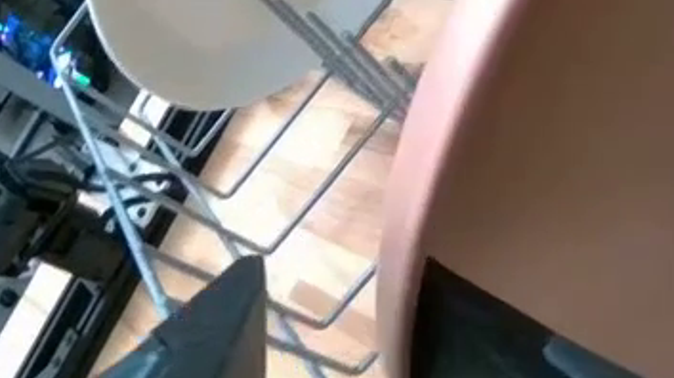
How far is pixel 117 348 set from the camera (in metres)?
0.481

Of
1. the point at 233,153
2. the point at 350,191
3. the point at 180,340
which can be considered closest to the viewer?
the point at 180,340

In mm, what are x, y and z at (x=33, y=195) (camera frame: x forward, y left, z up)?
(424, 217, -5)

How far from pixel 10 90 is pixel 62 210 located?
156.4 centimetres

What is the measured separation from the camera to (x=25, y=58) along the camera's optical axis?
7.135ft

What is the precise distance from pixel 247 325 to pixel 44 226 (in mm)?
417

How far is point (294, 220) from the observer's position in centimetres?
41.8

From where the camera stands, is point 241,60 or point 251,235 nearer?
point 241,60

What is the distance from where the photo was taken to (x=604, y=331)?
0.479ft

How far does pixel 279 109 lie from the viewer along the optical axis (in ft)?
1.595

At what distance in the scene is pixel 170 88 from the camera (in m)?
0.292

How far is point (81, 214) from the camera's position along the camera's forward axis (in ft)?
1.532

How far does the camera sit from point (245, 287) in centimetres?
8.5

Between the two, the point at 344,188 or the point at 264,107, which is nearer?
the point at 344,188

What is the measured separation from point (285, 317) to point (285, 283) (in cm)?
2.3

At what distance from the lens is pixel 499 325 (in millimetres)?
78

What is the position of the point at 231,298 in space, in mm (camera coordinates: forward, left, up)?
(81, 14, -14)

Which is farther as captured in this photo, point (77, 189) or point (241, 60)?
point (77, 189)

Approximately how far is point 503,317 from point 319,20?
11.79 inches

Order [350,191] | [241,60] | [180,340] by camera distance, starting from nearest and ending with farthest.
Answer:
1. [180,340]
2. [241,60]
3. [350,191]

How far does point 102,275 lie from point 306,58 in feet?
0.838

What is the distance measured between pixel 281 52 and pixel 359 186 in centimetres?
10.2

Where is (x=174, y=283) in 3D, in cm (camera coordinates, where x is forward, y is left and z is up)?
(47.0, 12.6, -7.3)
